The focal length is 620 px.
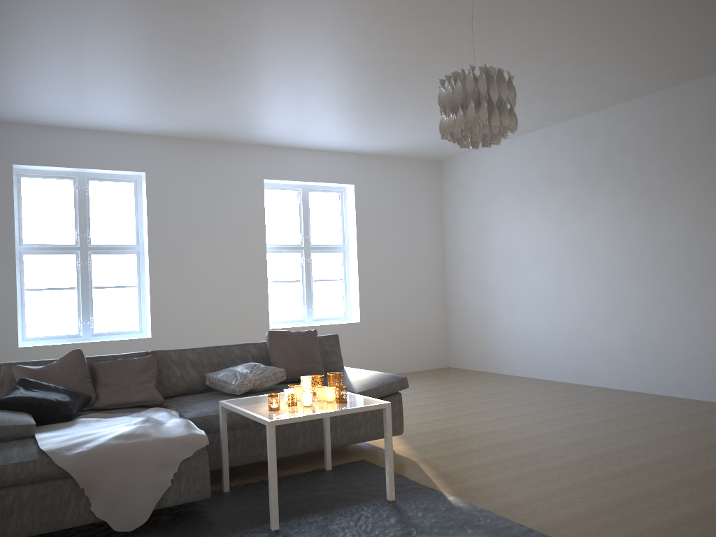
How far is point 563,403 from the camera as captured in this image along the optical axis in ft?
18.1

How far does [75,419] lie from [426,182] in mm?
5854

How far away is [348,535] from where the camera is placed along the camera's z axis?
108 inches

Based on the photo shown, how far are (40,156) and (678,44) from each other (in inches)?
220

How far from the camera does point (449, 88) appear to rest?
275 cm

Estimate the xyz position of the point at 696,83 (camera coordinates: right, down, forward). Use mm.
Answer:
(2931, -1689, 5376)

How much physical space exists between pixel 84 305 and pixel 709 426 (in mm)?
5647

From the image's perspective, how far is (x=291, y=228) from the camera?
752 cm

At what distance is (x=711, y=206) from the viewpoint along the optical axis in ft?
17.3

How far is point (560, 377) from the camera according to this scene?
6741 millimetres

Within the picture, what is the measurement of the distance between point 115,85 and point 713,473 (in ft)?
16.1

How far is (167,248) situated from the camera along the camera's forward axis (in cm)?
650

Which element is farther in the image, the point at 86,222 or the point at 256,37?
the point at 86,222

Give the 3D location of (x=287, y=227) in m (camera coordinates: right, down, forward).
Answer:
(-0.85, -0.61, 7.50)

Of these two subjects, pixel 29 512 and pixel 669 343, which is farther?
pixel 669 343

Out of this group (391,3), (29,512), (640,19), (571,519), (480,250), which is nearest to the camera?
(29,512)

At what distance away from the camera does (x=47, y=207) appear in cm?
617

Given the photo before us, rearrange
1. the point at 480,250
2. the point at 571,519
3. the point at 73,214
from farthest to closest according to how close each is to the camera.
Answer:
the point at 480,250 → the point at 73,214 → the point at 571,519

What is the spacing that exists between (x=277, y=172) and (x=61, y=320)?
2803 millimetres

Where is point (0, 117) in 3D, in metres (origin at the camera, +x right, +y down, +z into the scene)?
(-3.23, -1.46, 5.60)

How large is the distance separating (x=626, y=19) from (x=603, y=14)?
216 mm

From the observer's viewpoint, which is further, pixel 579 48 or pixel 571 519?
pixel 579 48

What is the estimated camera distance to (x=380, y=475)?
3.61 m
